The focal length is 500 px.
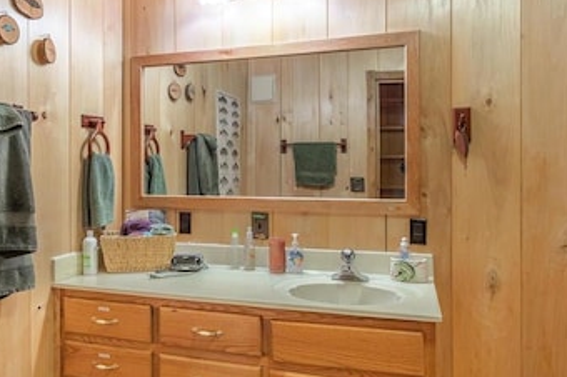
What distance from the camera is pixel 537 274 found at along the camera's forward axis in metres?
2.17

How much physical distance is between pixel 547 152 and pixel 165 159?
5.59 feet

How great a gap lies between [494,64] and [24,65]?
6.25ft

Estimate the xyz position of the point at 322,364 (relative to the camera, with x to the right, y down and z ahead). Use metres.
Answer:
(0.13, 0.61, 1.80)

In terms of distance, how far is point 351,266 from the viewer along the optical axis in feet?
7.19

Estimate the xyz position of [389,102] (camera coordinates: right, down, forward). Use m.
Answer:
(0.45, -0.38, 2.24)

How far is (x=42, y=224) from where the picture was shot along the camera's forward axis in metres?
1.98

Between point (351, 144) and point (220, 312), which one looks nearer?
point (220, 312)

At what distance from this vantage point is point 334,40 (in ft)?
7.42

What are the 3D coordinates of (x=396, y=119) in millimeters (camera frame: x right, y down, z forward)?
(480, -305, 2236)

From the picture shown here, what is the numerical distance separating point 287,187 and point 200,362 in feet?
2.83

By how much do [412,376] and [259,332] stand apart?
1.74 ft

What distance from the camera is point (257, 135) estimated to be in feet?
7.78

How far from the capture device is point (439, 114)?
2221 mm

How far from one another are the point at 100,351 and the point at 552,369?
5.94 feet

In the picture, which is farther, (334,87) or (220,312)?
(334,87)

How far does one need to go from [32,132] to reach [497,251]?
1.96 meters

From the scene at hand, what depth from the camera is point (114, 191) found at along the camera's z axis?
2330 mm

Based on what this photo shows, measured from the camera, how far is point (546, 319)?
2165mm

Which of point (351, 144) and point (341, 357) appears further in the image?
point (351, 144)

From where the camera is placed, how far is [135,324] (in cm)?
197
